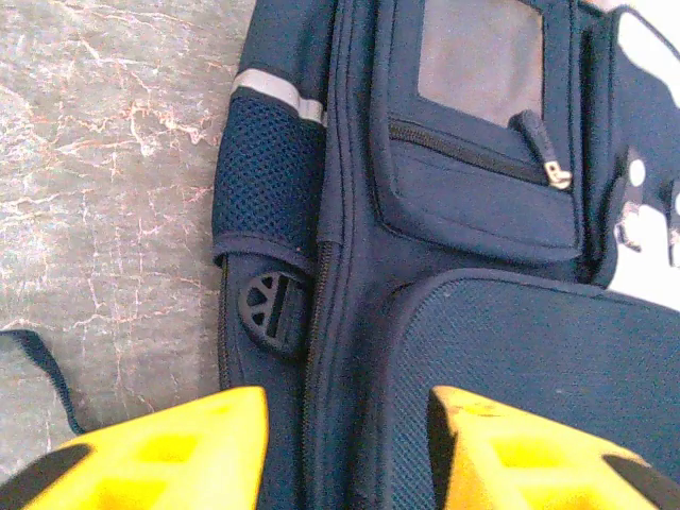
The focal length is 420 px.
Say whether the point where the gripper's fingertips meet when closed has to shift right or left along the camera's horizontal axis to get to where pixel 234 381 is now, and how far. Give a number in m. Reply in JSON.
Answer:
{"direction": "left", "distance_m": 0.036}

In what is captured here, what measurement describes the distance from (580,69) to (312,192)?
0.21 m

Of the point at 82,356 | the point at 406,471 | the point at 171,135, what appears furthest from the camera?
the point at 171,135

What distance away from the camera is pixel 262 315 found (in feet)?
0.50

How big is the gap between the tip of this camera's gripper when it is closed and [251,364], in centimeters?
6.1

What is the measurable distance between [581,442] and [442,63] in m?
0.20

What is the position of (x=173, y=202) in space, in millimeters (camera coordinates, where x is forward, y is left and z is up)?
(204, 79, 26)

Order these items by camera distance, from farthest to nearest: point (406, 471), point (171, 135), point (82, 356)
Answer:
point (171, 135) → point (82, 356) → point (406, 471)

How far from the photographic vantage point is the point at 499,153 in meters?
0.21

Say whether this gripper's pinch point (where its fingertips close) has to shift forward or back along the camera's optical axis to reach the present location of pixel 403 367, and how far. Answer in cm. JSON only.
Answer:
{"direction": "forward", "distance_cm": 5.8}

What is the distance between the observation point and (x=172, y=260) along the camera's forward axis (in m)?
0.20

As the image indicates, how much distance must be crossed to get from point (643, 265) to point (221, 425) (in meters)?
0.24

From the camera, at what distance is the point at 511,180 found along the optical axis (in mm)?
203

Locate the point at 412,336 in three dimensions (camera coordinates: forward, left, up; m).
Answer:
(0.156, -0.029, -0.030)

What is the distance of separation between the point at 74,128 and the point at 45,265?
0.218ft

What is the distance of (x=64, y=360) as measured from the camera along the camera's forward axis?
170mm

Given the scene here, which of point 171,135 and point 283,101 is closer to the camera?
point 283,101

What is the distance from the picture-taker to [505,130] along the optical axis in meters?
0.21

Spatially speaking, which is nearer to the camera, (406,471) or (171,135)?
(406,471)

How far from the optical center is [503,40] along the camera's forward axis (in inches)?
9.49

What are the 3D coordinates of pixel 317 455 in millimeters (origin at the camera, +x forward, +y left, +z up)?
(144, 6, -69)

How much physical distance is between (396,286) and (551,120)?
0.15 metres

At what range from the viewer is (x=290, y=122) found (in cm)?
17.8

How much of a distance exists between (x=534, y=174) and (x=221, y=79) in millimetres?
176

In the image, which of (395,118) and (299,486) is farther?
(395,118)

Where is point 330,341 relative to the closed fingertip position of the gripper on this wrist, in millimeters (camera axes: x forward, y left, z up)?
(56, 3, 4)

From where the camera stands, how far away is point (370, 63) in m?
0.19
